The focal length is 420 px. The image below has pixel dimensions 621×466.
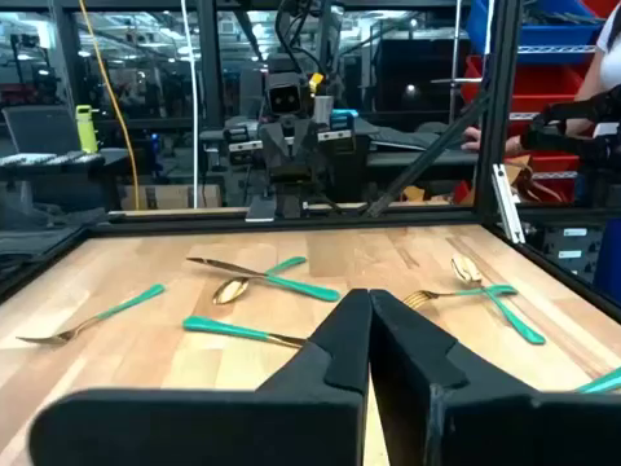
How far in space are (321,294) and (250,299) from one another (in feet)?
0.288

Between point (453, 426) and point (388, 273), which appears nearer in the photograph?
point (453, 426)

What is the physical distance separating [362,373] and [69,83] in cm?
343.0

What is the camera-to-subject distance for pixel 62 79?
2913 millimetres

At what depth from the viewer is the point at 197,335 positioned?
1.456 feet

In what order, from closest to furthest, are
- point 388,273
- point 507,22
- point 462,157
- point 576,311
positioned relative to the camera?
point 576,311
point 388,273
point 507,22
point 462,157

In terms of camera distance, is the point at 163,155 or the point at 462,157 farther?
the point at 163,155

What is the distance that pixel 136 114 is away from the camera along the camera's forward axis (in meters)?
3.380

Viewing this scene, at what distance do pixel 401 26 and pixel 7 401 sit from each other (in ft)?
11.746

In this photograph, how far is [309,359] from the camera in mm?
68

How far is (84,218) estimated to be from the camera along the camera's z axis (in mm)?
3010

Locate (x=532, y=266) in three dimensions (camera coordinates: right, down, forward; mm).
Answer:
(317, 47, 588)

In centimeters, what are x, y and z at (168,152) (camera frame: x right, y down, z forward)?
(-114.3, -65.2, 340.9)

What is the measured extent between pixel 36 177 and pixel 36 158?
18.4 centimetres

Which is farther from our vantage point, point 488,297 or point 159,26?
point 159,26

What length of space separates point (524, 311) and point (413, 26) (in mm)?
3367

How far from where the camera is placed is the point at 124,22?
10.469 ft

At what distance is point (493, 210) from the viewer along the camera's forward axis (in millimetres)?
773

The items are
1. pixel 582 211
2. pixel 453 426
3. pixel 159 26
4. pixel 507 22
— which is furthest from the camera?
pixel 159 26

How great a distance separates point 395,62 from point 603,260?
2.740 m

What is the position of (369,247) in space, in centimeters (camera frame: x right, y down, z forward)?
(9.4, 2.4, 67.1)

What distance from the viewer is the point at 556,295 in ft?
1.648

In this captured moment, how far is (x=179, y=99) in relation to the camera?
339.4 centimetres
